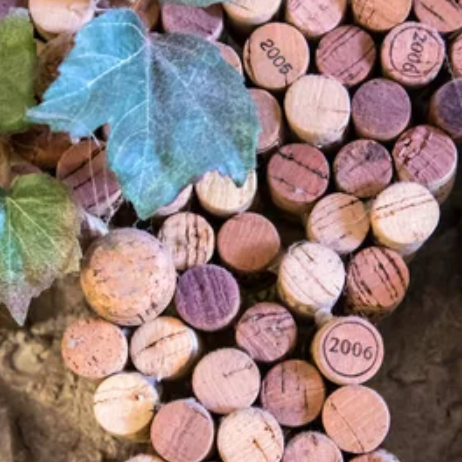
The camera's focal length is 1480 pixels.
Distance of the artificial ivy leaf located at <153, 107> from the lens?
49.9cm.
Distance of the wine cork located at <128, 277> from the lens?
53.4cm.
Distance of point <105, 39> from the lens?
49.4cm.
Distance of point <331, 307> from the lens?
55.5cm.
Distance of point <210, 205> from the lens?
55.4cm.
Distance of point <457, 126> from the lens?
55.5cm.
